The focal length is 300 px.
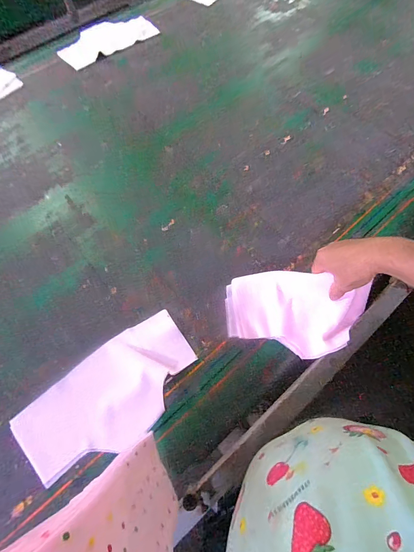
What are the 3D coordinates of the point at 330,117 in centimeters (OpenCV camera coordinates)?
(32.7, -42.0, 78.6)

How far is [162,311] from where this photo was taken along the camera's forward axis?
572 millimetres

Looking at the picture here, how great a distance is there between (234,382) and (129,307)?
0.803 ft

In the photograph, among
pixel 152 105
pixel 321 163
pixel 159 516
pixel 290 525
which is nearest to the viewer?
pixel 290 525

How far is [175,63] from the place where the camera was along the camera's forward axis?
933 millimetres

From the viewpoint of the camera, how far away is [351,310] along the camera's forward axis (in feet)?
1.75

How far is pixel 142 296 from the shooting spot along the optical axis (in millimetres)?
591

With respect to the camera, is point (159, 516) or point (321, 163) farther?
point (321, 163)

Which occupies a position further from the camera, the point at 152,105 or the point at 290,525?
the point at 152,105

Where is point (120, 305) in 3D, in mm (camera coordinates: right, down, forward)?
(-169, 59, 583)

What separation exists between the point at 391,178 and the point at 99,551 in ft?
2.70

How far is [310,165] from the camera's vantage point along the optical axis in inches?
28.36

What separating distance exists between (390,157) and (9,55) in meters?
1.22

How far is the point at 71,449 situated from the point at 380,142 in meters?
0.93

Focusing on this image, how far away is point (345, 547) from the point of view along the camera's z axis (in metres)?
0.24

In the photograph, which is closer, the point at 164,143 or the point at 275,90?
the point at 164,143

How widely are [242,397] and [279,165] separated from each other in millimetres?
548

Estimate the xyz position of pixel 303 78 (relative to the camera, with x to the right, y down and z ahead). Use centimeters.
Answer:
(28.4, -58.2, 87.5)

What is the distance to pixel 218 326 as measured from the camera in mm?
563

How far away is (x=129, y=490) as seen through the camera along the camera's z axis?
31.6 cm

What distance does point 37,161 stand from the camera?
77.4cm

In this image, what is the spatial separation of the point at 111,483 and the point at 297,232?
54.2cm

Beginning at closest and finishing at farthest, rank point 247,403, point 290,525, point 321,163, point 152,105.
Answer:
point 290,525, point 247,403, point 321,163, point 152,105
